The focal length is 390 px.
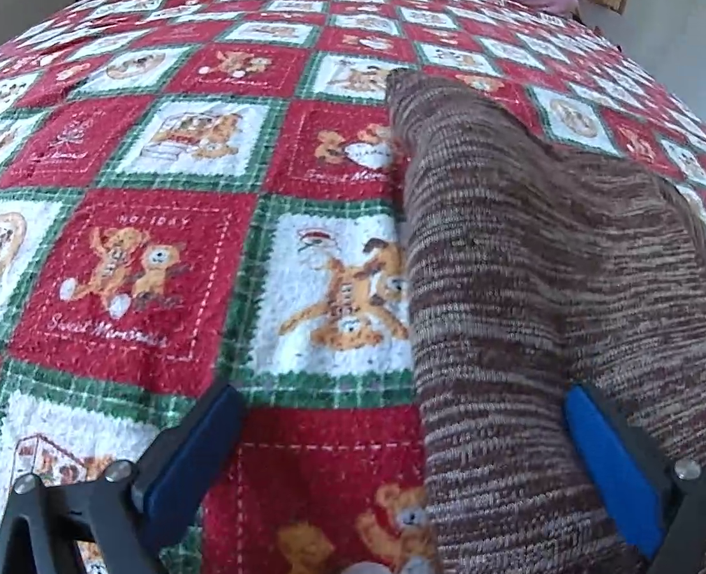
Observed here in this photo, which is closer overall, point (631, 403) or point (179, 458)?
point (179, 458)

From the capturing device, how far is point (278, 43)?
0.294 metres

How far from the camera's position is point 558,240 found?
0.135 meters

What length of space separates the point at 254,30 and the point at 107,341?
33.2 centimetres

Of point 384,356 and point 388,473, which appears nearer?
point 388,473

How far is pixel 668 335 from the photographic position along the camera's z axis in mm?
116

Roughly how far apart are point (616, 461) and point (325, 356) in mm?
94

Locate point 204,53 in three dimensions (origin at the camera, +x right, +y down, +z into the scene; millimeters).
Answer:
(-130, -191, 268)

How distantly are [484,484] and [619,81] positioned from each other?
2.276 feet

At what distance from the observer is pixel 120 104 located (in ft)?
0.706

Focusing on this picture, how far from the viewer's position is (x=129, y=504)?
61 millimetres

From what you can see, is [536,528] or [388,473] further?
[388,473]

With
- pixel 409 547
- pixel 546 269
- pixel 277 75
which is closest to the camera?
pixel 409 547

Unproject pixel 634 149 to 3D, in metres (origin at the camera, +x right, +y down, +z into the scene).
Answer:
(0.267, -0.133, 0.287)

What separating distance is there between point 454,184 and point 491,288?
0.137 feet

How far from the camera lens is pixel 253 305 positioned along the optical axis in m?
0.137

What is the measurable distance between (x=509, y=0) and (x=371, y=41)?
93.7cm

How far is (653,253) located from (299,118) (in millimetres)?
208

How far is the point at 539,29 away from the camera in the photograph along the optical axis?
60.1 cm

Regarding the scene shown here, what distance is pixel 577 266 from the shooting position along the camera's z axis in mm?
134

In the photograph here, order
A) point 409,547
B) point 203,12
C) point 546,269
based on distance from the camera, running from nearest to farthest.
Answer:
point 409,547 → point 546,269 → point 203,12

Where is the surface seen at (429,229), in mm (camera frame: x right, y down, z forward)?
(25, -19, 126)

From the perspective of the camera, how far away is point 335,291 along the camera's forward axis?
0.147 metres
